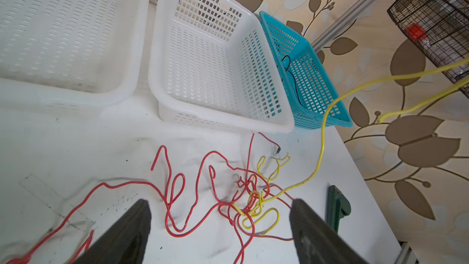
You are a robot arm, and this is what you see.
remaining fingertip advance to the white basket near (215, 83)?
Approximately 33.3 centimetres
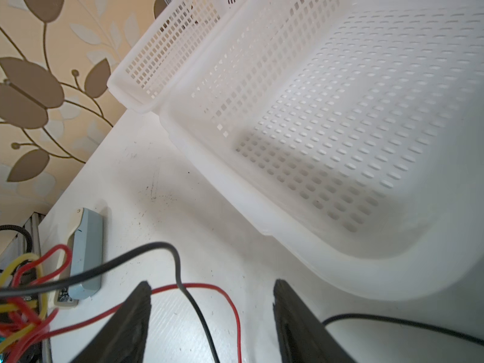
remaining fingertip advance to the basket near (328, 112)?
Approximately 18.3 centimetres
